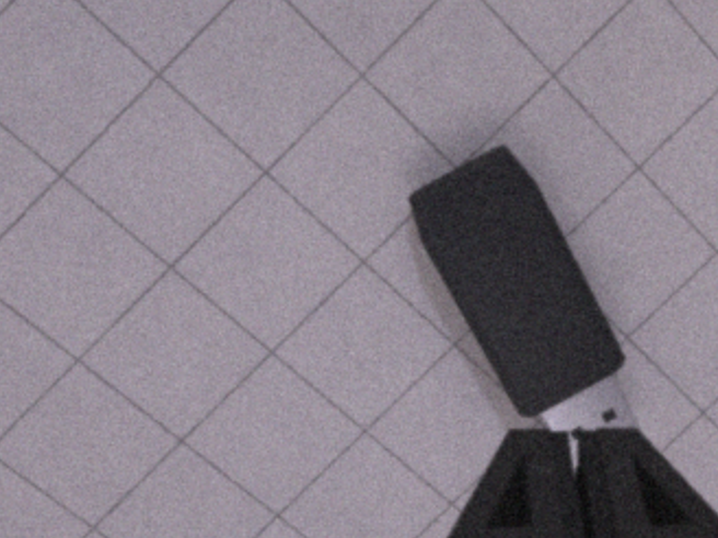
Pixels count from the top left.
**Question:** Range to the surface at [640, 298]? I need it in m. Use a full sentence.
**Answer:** The distance between the lens and the surface at [640, 298] is 0.160 m.

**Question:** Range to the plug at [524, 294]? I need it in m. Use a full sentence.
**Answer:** The distance between the lens and the plug at [524, 294] is 0.151 m.

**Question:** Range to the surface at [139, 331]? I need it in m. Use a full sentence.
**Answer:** The distance between the lens and the surface at [139, 331] is 0.157 m.

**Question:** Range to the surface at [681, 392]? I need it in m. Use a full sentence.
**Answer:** The distance between the lens and the surface at [681, 392] is 0.166 m.

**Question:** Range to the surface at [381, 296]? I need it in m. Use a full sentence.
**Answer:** The distance between the lens and the surface at [381, 296] is 0.158 m.

